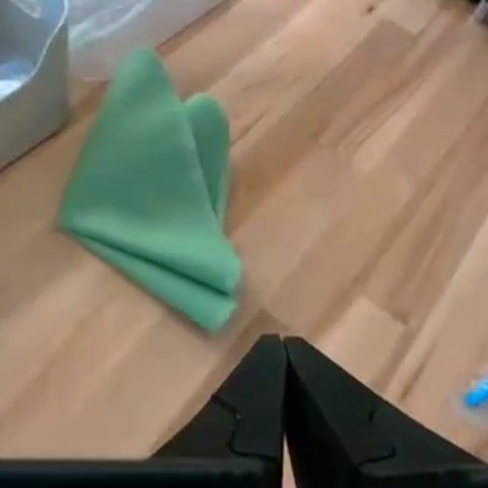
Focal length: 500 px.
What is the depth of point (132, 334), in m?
0.285
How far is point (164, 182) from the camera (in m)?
0.314
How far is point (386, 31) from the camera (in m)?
0.441
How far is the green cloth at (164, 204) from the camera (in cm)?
33.3
